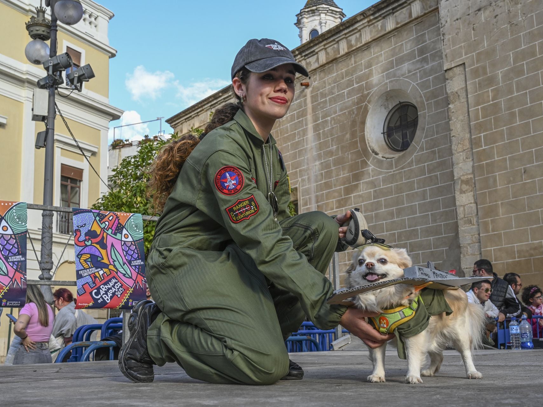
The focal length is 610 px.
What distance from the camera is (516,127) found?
488 inches

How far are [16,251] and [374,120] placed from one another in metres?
11.3

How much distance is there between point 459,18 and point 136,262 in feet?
32.7

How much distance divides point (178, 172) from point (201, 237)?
0.40 metres

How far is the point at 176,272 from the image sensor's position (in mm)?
2897

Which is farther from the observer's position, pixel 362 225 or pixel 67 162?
pixel 67 162

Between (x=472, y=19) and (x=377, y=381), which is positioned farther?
(x=472, y=19)

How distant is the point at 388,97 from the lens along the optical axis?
50.8 feet

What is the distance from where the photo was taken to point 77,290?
618 cm

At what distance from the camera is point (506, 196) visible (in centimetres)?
1243

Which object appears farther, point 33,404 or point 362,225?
point 362,225

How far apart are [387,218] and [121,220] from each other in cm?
921

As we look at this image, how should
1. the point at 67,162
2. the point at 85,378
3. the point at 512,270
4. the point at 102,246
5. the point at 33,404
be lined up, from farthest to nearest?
the point at 67,162 → the point at 512,270 → the point at 102,246 → the point at 85,378 → the point at 33,404

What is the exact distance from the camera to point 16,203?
6148 mm

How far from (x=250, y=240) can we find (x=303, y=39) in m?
50.5

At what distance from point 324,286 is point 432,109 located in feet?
40.9

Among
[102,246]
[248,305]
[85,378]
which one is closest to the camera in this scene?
[248,305]

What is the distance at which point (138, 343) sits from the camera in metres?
2.98

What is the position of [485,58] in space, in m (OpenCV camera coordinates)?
(4.56, -3.10, 13.11)

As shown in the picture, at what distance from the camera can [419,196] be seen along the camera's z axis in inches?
565

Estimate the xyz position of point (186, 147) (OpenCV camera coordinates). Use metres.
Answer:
(-0.44, -0.29, 3.18)

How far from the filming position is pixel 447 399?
1.94m

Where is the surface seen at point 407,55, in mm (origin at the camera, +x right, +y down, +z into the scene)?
(3309, -3624, 14996)
